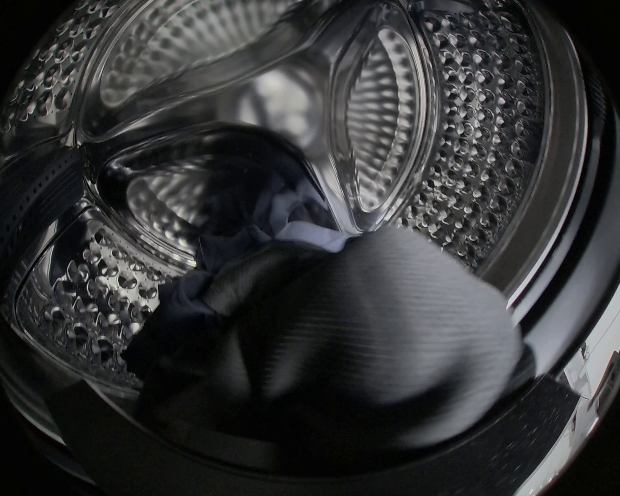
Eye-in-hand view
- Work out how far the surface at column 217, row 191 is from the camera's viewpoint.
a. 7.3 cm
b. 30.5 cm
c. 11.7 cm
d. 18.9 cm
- d
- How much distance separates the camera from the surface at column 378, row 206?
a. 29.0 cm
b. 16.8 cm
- a
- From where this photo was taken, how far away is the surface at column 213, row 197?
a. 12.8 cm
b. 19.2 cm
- b
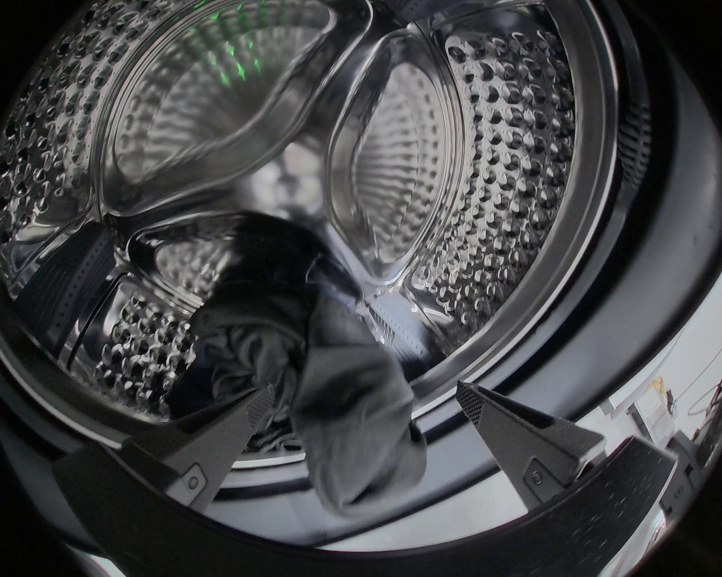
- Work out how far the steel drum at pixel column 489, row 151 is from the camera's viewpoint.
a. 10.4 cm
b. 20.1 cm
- b
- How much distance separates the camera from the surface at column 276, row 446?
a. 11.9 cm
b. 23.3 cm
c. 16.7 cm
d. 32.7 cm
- a
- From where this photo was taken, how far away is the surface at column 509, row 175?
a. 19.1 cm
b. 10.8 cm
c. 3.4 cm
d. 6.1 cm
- a
